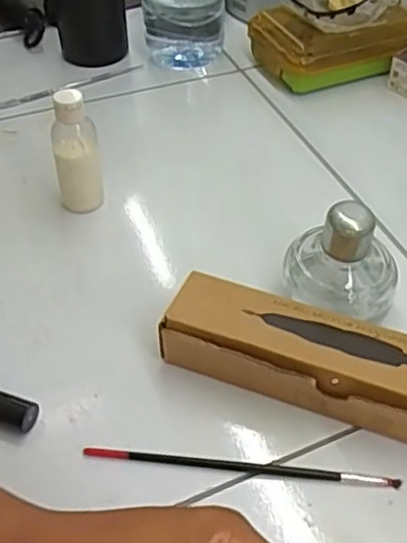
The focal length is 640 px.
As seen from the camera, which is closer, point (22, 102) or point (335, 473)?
point (335, 473)

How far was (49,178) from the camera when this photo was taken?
0.540 m

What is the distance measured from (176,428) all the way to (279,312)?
0.090 meters

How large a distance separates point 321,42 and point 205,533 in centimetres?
49.6

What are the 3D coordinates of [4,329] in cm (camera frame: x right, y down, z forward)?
(-12.9, 3.6, 43.1)

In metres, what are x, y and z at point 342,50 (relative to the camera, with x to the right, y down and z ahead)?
(0.138, -0.219, 0.604)

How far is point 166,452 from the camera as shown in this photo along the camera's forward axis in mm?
370

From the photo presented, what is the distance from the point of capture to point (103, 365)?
0.414 meters

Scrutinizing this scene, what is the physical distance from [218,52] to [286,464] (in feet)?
1.502

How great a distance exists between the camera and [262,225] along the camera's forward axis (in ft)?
2.806

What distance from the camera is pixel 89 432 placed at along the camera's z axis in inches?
15.10

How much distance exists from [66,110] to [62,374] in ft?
0.594

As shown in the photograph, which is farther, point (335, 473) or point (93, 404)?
point (93, 404)

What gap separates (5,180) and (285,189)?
0.370 metres

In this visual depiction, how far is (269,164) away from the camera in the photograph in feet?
2.529

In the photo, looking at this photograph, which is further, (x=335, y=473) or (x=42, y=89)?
(x=42, y=89)

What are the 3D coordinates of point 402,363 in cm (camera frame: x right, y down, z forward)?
(11.4, 5.1, 36.3)

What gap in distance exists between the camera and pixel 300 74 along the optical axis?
0.600 m

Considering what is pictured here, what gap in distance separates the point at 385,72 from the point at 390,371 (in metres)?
0.386

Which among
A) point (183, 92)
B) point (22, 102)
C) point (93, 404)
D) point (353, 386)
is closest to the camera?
point (353, 386)

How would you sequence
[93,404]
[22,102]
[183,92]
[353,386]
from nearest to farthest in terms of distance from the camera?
[353,386]
[93,404]
[22,102]
[183,92]

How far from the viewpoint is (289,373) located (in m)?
0.365

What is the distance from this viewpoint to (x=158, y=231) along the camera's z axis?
0.905 meters
